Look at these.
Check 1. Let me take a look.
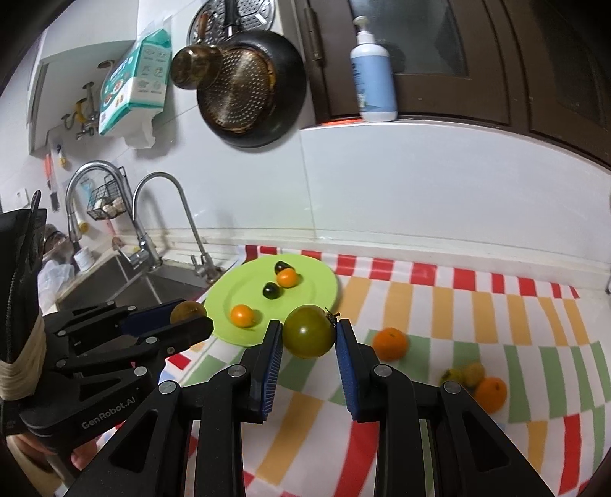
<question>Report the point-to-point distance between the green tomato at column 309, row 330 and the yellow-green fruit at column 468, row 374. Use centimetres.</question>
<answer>Approximately 21.1 centimeters</answer>
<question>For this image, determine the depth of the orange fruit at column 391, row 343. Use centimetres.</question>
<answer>Approximately 24.2 centimeters</answer>
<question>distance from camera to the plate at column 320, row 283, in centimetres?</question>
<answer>Approximately 37.9 centimeters</answer>
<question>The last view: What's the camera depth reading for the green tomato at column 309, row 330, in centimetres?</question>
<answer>Approximately 10.6 centimeters</answer>
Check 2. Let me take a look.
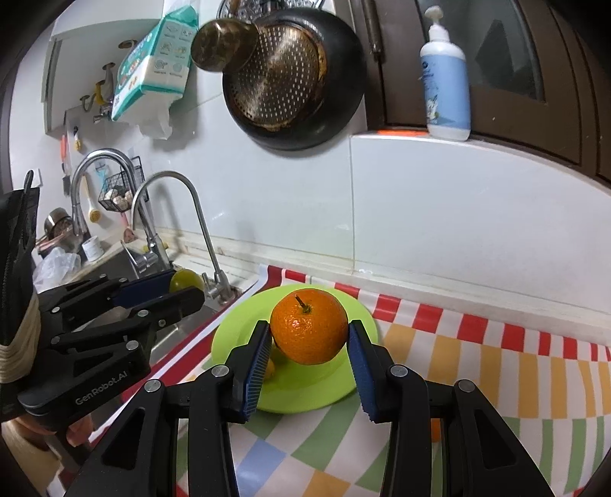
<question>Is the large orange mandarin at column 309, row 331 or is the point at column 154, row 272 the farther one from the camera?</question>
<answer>The point at column 154, row 272</answer>
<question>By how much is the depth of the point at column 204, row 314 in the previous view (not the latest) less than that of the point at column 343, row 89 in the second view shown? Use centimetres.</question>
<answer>5.9 centimeters</answer>
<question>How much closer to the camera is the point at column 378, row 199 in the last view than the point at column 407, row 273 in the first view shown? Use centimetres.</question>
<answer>8.0 centimeters</answer>
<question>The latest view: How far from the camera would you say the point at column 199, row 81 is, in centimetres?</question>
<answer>Approximately 31.6 centimeters</answer>
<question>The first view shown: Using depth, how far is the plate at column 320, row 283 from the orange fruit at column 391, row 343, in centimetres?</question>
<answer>Approximately 16.6 centimeters</answer>
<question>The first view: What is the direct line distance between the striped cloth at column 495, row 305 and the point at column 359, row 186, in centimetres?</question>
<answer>Approximately 29.7 centimeters</answer>
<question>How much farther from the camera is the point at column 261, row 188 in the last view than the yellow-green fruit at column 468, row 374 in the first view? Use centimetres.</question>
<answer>19.2 centimeters</answer>
